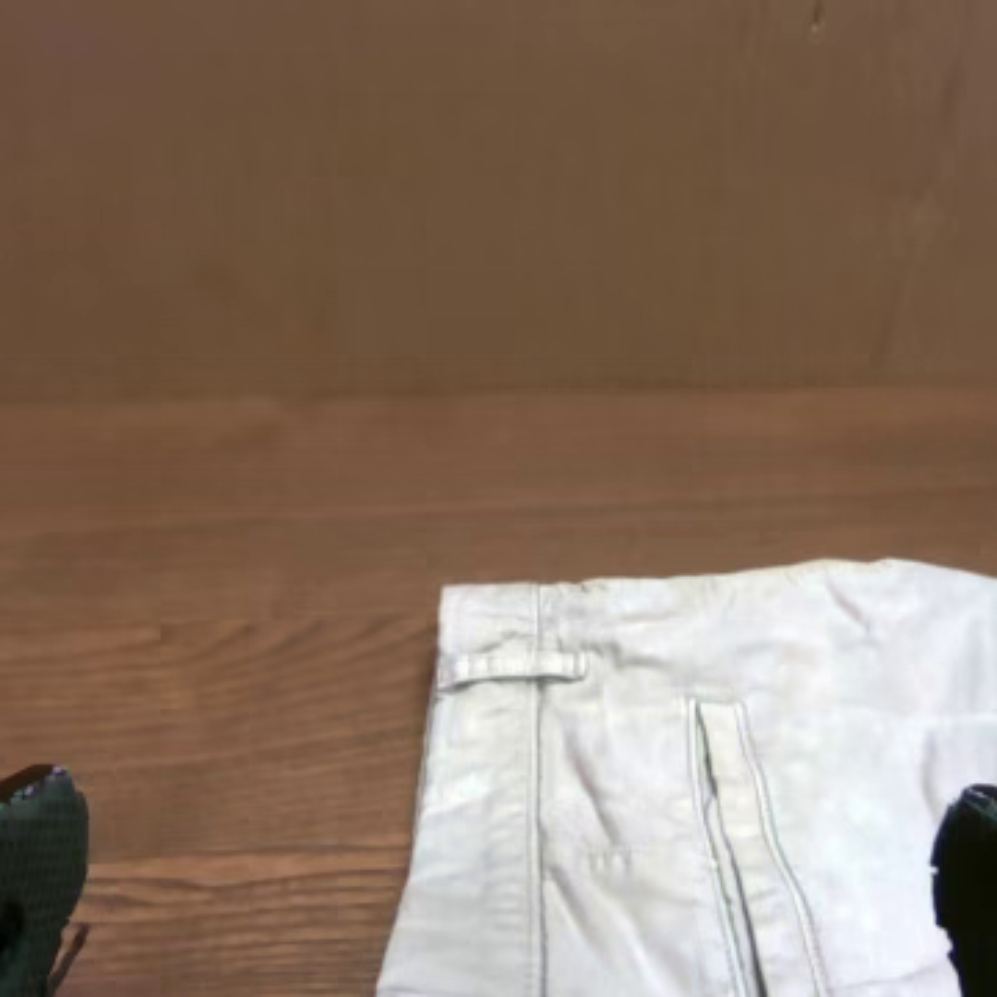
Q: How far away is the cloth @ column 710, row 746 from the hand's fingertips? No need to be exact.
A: approx. 25 cm
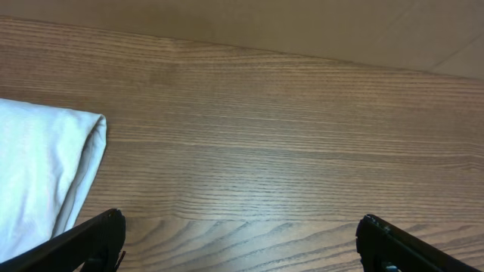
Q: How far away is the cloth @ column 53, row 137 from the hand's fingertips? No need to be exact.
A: approx. 23 cm
